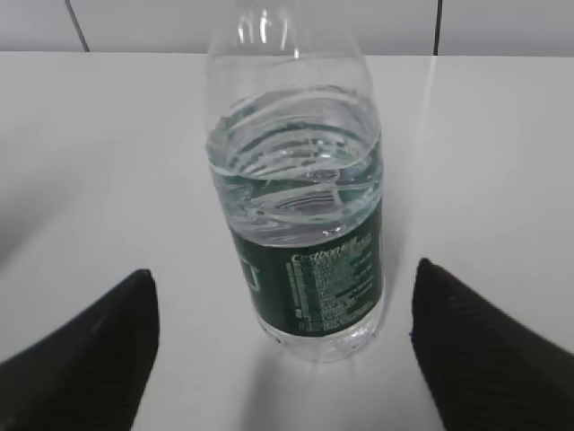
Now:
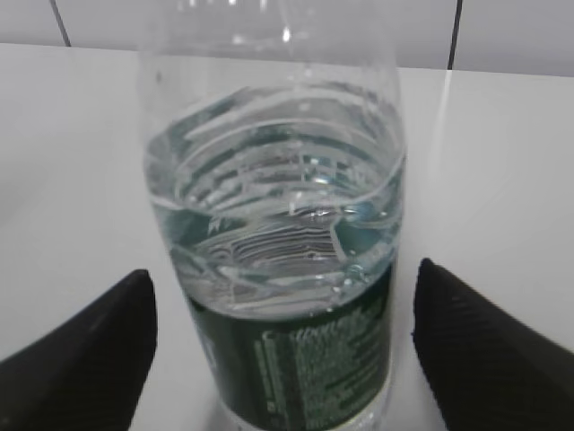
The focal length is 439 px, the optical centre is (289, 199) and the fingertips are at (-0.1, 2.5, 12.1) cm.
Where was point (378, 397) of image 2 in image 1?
[376, 308]
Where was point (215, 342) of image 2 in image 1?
[258, 268]
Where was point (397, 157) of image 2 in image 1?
[375, 135]
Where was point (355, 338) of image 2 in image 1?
[354, 260]
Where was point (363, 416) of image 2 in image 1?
[365, 322]
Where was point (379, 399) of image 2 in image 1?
[376, 310]
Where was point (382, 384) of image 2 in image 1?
[378, 299]
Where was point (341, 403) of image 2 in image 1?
[347, 309]
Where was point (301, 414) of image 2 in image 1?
[320, 317]
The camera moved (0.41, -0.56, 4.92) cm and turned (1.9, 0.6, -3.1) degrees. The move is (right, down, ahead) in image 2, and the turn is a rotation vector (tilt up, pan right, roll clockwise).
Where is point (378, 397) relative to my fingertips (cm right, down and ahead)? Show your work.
In image 1: (376, 308)
Lens distortion: small
Without the rotation = (376, 308) rotated by (-1.9, -0.6, 3.1) degrees = (366, 328)
Disparity in y = 328 - 397 = -69 px
Pixels from centre = 328 - 199 = 129 px
Depth = (focal length × move down - pixels from centre × move ahead) / disparity = (439 × (-0.56) - 129 × 4.92) / (-69) = (-245.84 - 634.68) / (-69) = -880.52 / (-69) = 12.8 cm
Right of the camera = (x - centre x) × depth / focal length = (378 - 289) × 12.8 / 439 = 2.6 cm
Down from the camera = (y - centre y) × depth / focal length = (397 - 199) × 12.8 / 439 = 5.8 cm
Offset = (right, down, depth) - fingertips = (2.6, 5.8, 12.8) - (-0.1, 2.5, 12.1) = (2.7, 3.3, 0.7) cm
If I closed now, would that point be between the fingertips? no
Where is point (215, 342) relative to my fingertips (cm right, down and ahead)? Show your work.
In image 1: (258, 268)
Lens distortion: small
Without the rotation = (258, 268) rotated by (-1.9, -0.6, 3.1) degrees = (249, 281)
Disparity in y = 281 - 342 = -61 px
Pixels from centre = 281 - 199 = 82 px
Depth = (focal length × move down - pixels from centre × move ahead) / disparity = (439 × (-0.56) - 82 × 4.92) / (-61) = (-245.84 - 403.44) / (-61) = -649.28 / (-61) = 10.6 cm
Right of the camera = (x - centre x) × depth / focal length = (215 - 289) × 10.6 / 439 = -1.8 cm
Down from the camera = (y - centre y) × depth / focal length = (342 - 199) × 10.6 / 439 = 3.5 cm
Offset = (right, down, depth) - fingertips = (-1.8, 3.5, 10.6) - (-0.1, 2.5, 12.1) = (-1.7, 1.0, -1.5) cm
If I closed now, would that point be between the fingertips? yes
